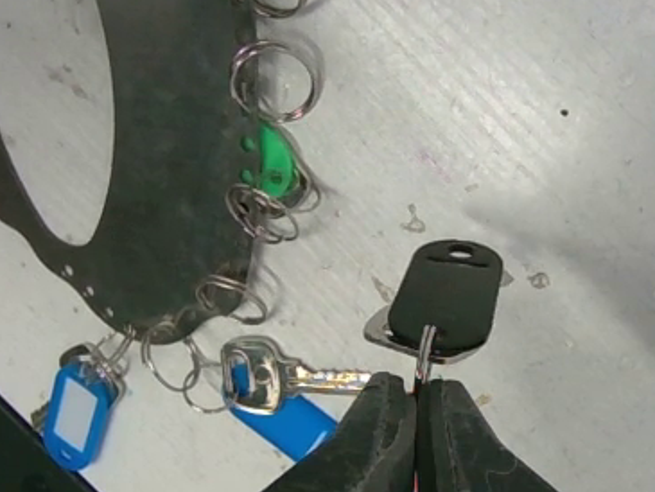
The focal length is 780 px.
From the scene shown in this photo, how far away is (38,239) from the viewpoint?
0.28 meters

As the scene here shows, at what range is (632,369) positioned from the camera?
20.0cm

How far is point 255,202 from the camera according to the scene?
0.23 metres

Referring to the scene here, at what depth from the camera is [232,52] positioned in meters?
0.22

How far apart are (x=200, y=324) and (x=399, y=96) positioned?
10.3cm

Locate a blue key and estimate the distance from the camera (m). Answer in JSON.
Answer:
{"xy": [286, 422], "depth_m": 0.253}

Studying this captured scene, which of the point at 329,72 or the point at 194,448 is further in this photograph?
the point at 194,448

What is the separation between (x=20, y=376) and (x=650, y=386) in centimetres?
22.5

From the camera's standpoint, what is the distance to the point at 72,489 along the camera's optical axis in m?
0.31

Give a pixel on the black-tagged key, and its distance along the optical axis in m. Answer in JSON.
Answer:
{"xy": [447, 297], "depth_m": 0.163}

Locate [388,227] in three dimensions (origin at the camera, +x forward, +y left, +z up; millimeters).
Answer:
(218, -17, 5)

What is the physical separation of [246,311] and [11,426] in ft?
0.42

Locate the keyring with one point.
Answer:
[169,135]

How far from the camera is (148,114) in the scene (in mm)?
239

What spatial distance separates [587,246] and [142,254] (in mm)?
140

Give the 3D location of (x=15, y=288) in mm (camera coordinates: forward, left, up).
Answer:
(288, 108, -15)

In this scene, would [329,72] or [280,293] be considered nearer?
[329,72]

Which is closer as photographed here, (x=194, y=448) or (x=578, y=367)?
(x=578, y=367)

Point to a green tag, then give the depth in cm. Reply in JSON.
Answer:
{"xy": [268, 162], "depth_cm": 22.7}

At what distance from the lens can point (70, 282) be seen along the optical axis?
276mm

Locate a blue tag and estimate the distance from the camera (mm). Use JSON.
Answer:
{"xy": [74, 410], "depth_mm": 293}

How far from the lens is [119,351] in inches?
10.91
